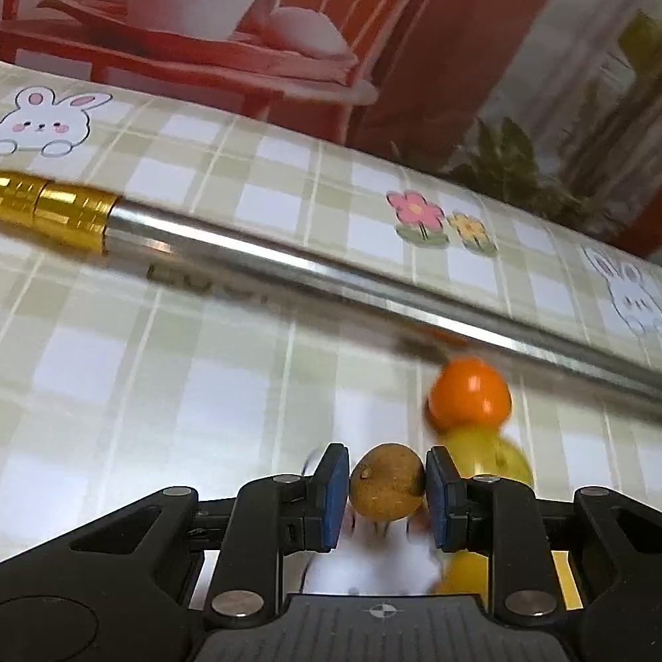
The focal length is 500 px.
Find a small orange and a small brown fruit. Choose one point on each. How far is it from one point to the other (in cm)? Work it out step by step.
Small orange: at (469, 391), depth ≈ 21.5 cm
Small brown fruit: at (387, 481), depth ≈ 13.7 cm
Gap in the image plane ≈ 4.0 cm
Depth gap = 21.5 − 13.7 = 7.8 cm
Distance = √(gap in the image plane² + depth gap²) = √(4.0² + 7.8²) = 8.8 cm
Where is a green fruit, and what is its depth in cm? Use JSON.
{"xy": [477, 448], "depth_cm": 18.7}
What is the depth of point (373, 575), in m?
0.181
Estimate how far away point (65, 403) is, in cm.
16.7
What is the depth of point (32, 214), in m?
0.186
